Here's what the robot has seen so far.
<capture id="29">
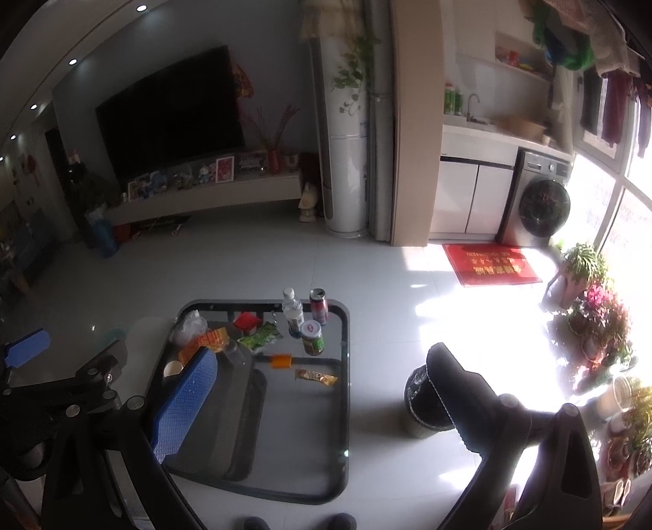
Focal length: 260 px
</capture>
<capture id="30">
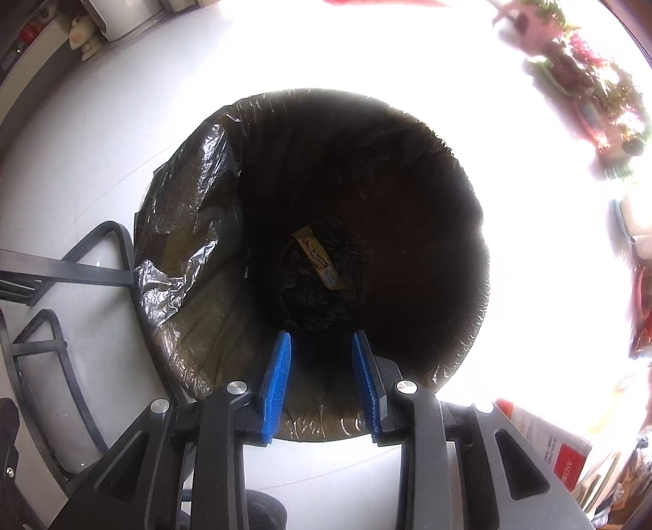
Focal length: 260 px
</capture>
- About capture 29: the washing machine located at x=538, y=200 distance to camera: 5 feet
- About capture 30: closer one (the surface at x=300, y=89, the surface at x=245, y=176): The surface at x=300, y=89
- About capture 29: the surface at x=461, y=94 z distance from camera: 5 feet
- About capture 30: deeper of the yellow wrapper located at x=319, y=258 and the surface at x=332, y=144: The yellow wrapper located at x=319, y=258
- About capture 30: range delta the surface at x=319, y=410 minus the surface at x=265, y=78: -1 foot
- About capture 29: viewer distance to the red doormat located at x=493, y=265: 5 feet
